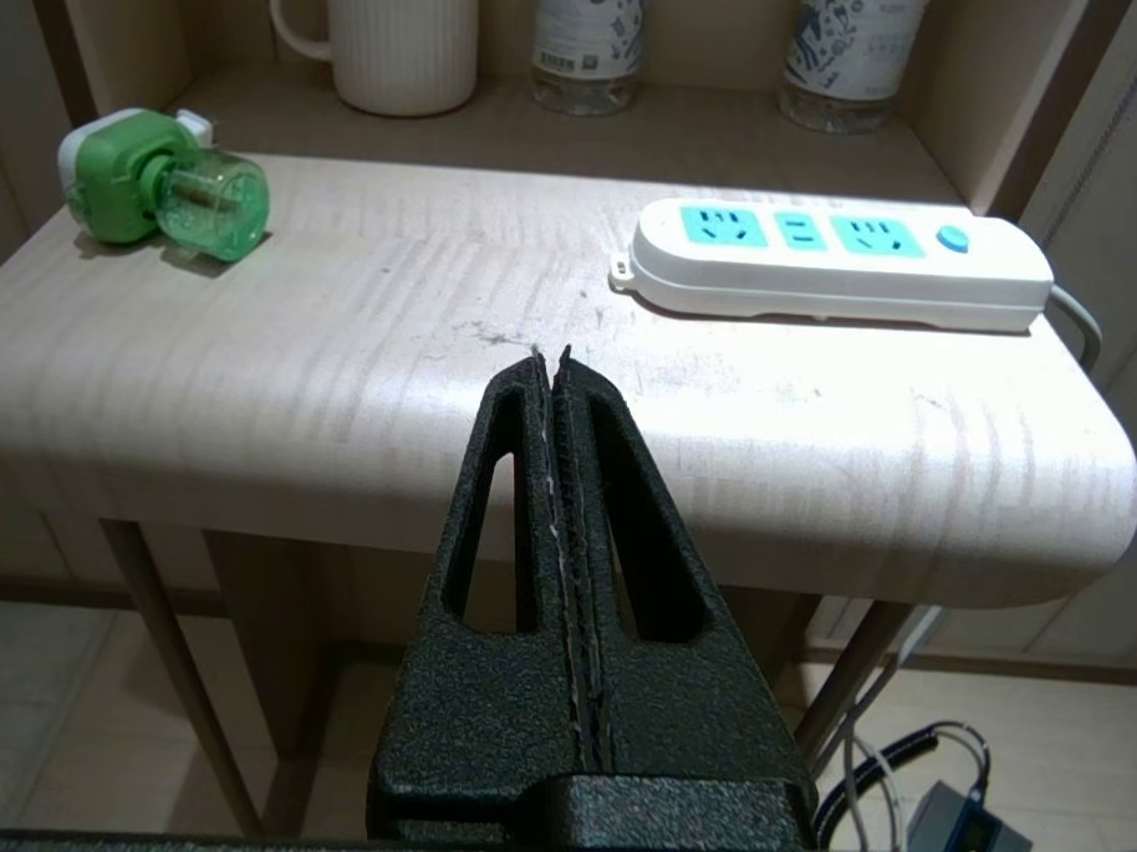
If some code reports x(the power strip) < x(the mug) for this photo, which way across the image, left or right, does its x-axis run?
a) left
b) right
a)
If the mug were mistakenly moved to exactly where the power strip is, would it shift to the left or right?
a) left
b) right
b)
